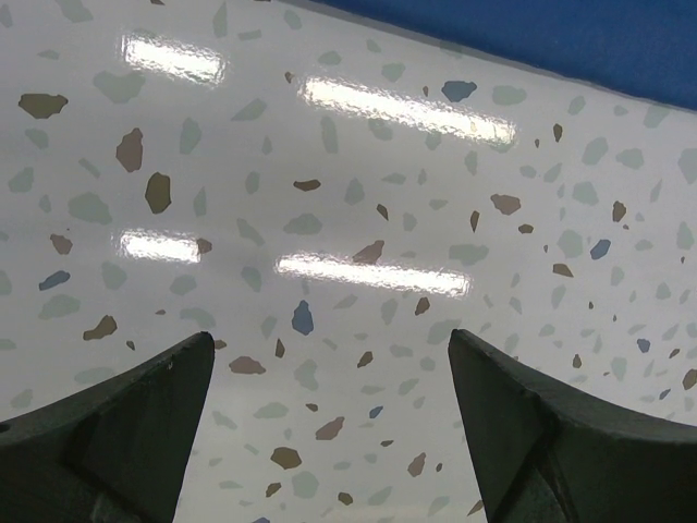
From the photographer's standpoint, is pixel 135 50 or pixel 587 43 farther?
pixel 587 43

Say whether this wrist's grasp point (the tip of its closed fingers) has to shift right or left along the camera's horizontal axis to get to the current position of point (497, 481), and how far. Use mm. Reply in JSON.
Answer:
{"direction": "right", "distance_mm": 43}

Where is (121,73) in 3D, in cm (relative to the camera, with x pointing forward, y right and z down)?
(19.4, -10.8, -8.9)

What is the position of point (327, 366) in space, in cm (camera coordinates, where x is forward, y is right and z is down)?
(26.3, -1.8, 6.3)

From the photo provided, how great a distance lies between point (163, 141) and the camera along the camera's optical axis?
0.677ft

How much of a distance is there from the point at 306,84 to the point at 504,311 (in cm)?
18.4

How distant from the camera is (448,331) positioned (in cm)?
27.4

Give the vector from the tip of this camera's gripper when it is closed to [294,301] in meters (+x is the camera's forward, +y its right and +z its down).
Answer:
(0.098, -0.027, -0.004)

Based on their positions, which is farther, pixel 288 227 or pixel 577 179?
pixel 577 179

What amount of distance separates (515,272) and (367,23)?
170 mm

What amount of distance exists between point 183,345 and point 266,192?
0.387 feet

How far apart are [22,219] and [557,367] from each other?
33.6cm

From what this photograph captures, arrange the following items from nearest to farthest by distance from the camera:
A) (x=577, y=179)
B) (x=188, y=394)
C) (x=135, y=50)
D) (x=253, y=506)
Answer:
(x=188, y=394) → (x=135, y=50) → (x=577, y=179) → (x=253, y=506)

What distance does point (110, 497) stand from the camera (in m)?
0.083

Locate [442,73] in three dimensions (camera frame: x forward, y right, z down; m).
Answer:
(0.224, 0.046, -0.102)

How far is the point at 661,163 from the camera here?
0.270 meters

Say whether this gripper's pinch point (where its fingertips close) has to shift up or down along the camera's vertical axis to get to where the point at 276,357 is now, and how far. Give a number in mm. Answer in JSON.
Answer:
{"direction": "down", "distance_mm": 31}

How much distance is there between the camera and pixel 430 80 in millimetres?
224

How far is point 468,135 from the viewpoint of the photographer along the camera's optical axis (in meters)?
0.238

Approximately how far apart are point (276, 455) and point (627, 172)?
290mm

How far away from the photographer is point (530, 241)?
26.7 cm

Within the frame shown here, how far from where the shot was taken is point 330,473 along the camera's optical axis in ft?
0.948

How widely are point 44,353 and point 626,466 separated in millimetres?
265

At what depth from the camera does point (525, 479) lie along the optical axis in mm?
86

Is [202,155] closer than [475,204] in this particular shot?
Yes

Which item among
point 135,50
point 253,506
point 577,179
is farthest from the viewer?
point 253,506

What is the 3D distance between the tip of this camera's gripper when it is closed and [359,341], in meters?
0.117
